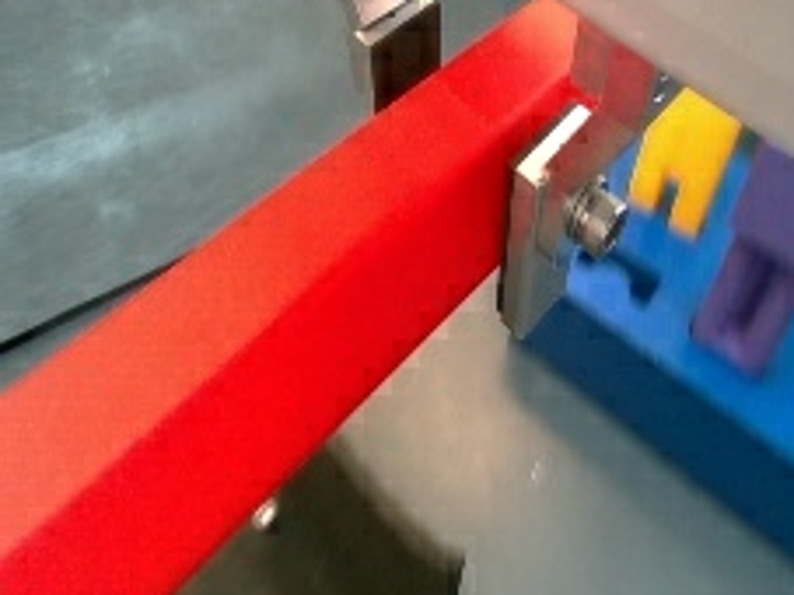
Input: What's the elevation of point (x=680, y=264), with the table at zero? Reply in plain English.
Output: It's 5.0 cm up.
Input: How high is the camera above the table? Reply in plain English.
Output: The camera is at 25.7 cm.
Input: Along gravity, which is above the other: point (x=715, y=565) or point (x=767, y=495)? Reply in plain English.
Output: It's point (x=767, y=495).
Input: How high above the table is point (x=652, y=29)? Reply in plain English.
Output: It's 23.2 cm up.
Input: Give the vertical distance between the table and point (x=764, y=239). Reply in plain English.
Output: It's 11.4 cm up.
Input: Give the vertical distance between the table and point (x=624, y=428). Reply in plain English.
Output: It's 0.0 cm up.
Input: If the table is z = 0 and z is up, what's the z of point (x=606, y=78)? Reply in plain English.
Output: Its height is 21.1 cm.
